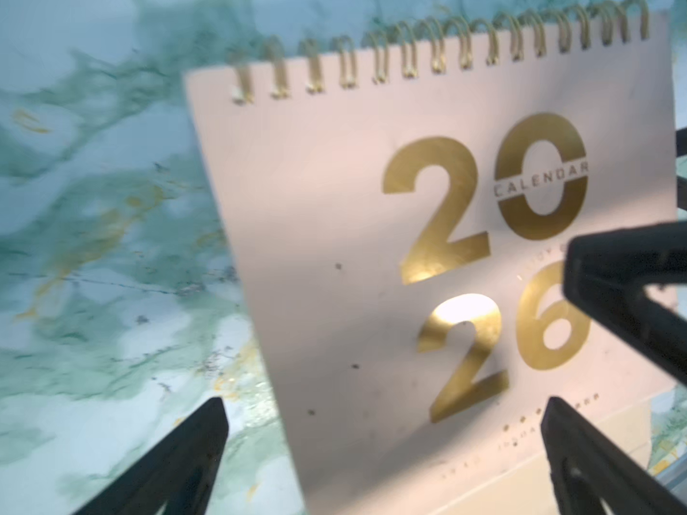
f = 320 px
the spot at pixel <4, 497> camera distance:
17 centimetres.
the spot at pixel <282, 505> camera depth:
19 centimetres.
range offset the spot at pixel <156, 298> behind the spot at pixel <372, 216>:
7 centimetres.
measured depth of the spot at pixel <566, 85>:
9 centimetres.
the spot at pixel <156, 298>–the spot at pixel <590, 480> distance:
17 centimetres.
